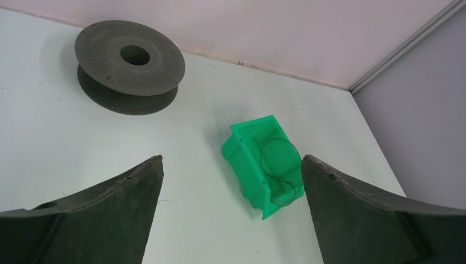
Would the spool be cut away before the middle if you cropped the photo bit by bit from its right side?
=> no
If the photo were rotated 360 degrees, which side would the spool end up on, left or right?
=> left
